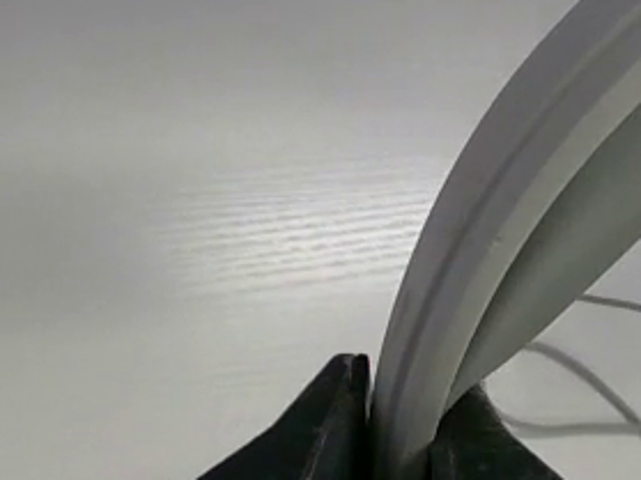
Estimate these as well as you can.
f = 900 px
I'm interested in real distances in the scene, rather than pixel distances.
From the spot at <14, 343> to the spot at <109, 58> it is 14.9cm.
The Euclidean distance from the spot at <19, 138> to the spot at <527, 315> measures 38.4cm.
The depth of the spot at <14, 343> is 43.2cm.
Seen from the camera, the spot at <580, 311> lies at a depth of 50.9cm.
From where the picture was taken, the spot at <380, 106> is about 50.4cm away.
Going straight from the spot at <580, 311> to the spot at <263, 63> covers 22.7cm.
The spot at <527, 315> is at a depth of 11.3cm.
